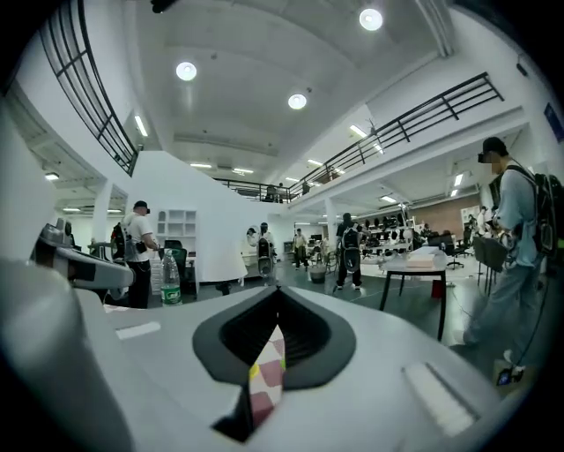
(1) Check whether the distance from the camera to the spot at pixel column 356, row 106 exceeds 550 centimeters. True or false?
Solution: false
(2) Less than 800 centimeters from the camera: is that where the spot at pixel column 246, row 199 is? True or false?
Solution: true
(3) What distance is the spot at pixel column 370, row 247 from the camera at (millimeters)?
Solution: That's 2710 millimeters.
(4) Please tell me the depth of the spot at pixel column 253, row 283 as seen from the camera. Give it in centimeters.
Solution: It's about 289 centimeters away.
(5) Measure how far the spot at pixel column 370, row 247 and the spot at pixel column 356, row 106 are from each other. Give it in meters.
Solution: approx 3.70 meters
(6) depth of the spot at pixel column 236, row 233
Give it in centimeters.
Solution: About 320 centimeters from the camera.
